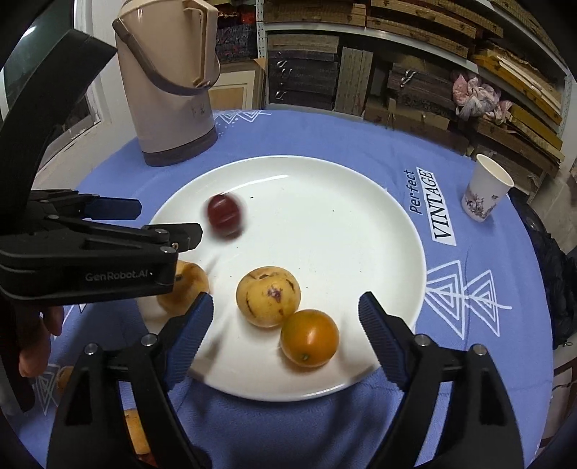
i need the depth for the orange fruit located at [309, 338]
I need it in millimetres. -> 115 millimeters, roughly.
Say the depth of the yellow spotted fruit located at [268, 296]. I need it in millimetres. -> 136 millimeters or so.
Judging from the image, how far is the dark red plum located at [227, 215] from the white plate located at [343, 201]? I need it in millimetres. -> 131 millimeters
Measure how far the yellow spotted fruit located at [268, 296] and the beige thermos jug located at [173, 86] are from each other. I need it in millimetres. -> approx 310 millimeters
